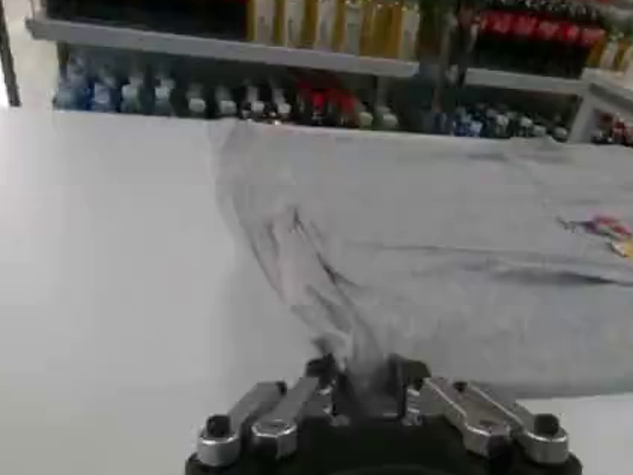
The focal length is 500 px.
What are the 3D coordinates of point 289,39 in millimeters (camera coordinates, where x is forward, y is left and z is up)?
(1207, 64, 474)

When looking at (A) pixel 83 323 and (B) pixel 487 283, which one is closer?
(A) pixel 83 323

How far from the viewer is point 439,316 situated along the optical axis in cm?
26.5

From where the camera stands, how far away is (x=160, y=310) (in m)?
0.25

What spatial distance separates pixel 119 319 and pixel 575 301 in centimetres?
26.2

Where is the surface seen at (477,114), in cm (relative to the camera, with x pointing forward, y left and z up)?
(149.0, -48.8, 37.0)

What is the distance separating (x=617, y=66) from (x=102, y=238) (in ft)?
5.21

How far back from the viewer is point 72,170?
37.3 cm

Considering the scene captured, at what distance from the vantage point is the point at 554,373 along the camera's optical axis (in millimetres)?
241

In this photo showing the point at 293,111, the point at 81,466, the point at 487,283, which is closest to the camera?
the point at 81,466

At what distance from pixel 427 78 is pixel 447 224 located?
99.4 cm

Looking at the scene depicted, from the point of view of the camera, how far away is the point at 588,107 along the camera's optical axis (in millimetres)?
1252

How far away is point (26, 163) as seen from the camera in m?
0.37

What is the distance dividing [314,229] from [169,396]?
6.14 inches

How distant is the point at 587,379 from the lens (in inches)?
9.49

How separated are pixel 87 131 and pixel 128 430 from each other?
0.32 m

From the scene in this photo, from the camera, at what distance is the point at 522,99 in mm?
1574

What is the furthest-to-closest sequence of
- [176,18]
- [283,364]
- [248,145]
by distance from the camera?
[176,18], [248,145], [283,364]

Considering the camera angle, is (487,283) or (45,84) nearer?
(487,283)

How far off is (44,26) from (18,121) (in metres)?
0.80

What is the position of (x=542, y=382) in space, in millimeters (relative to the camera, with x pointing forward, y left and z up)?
(235, -110, -71)

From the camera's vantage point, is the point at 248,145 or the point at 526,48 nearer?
the point at 248,145

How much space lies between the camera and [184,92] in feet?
4.27
